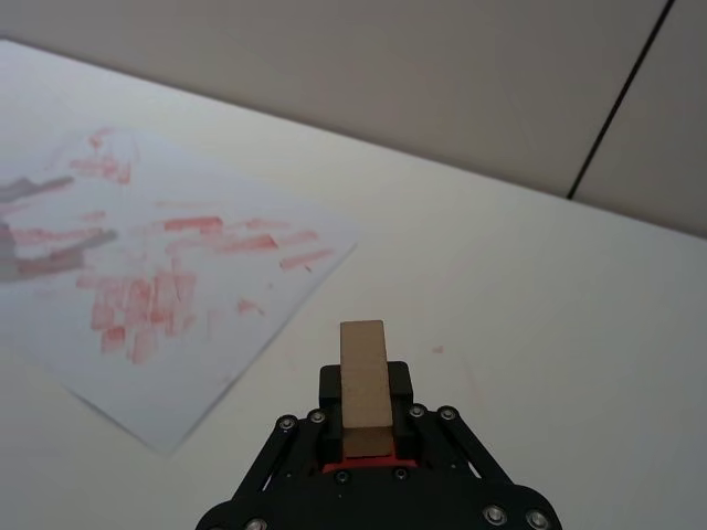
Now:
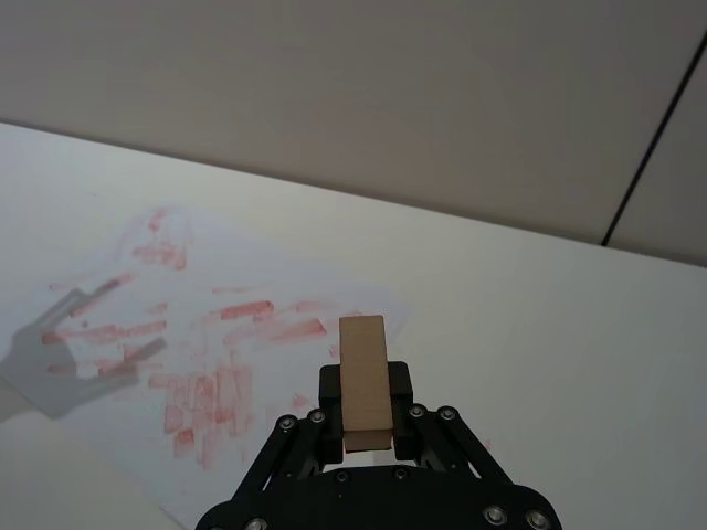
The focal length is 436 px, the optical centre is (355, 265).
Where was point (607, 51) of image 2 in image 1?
out of view
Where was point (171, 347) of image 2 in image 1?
[106, 252]
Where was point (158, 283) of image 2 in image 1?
[97, 193]
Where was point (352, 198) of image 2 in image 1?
[311, 137]
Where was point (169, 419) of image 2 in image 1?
[98, 317]
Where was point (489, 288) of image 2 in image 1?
[443, 221]
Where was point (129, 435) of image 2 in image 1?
[50, 331]
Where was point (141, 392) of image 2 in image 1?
[68, 291]
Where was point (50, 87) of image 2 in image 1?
out of view
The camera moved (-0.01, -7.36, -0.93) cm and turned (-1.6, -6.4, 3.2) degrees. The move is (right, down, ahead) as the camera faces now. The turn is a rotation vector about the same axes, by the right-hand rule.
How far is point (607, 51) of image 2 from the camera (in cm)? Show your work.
Match in image 1: out of view, so can't triangulate
Depth by eye ≈ 32.8 cm
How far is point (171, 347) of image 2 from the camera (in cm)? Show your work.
Match in image 1: (106, 252)
Lens distortion: small
Without the rotation = (106, 252) rotated by (1.6, 6.4, -3.2) degrees = (166, 253)
Disparity in y = 253 − 347 = -94 px
Pixels from centre = 253 − 265 = -12 px
Depth = (focal length × move down − pixels from centre × move ahead) / disparity = (436 × (-7.36) − (-12) × (-0.93)) / (-94) = (-3208.96 − 11.16) / (-94) = -3220.12 / (-94) = 34.3 cm
